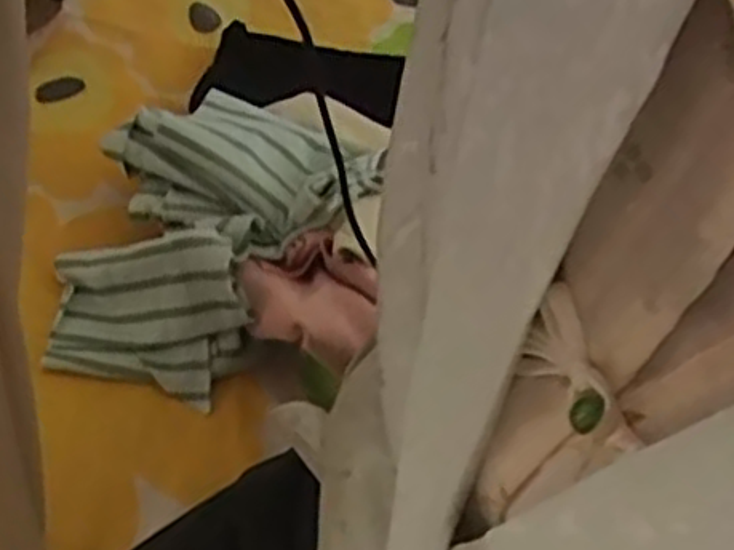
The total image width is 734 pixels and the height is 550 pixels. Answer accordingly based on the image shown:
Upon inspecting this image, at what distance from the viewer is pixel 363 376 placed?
1.483 feet

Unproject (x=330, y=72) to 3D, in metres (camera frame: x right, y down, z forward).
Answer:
(-0.036, -0.187, 0.906)

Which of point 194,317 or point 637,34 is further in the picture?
point 194,317

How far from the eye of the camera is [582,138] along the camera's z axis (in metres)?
0.246

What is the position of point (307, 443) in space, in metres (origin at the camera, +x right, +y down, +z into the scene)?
(-0.027, 0.077, 0.438)

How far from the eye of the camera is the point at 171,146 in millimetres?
731

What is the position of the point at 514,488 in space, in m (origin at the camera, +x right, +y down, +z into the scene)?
(0.042, 0.062, 0.289)

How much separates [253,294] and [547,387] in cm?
41.8

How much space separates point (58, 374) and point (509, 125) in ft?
1.549

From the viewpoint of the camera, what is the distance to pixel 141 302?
0.693 metres

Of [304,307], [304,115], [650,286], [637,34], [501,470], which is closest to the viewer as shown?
[637,34]

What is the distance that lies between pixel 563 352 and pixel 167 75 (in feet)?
2.450

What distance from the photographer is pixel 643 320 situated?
0.864 ft

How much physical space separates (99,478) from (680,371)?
461 millimetres

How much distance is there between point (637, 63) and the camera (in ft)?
0.764

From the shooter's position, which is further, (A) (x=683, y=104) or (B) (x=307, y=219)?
(B) (x=307, y=219)

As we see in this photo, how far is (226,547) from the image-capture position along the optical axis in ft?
1.611

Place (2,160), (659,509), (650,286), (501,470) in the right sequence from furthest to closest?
(2,160) > (501,470) > (650,286) > (659,509)

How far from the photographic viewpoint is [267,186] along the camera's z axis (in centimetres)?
73.4

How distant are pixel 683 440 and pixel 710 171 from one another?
2.98 inches

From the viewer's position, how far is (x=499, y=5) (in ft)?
0.890

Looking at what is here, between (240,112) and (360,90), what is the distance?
14.8 cm

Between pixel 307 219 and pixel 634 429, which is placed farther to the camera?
pixel 307 219
